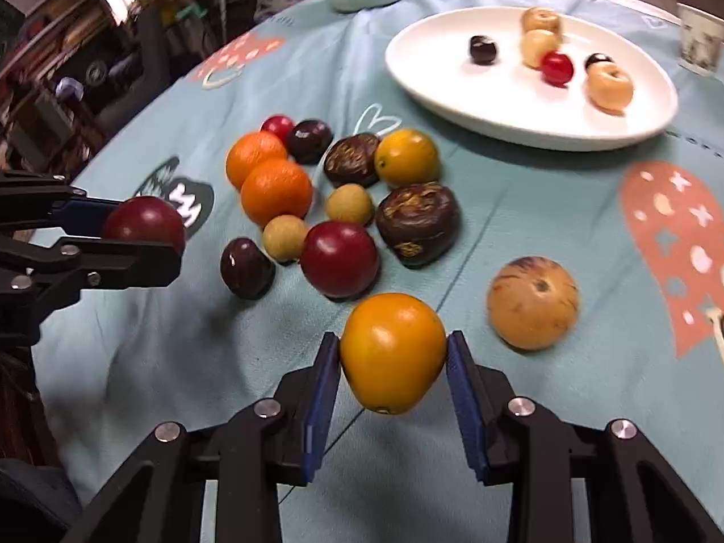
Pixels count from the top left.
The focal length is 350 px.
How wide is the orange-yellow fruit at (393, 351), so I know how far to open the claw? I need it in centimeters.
3.5 cm.

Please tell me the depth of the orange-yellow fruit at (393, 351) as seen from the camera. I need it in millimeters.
104 mm.

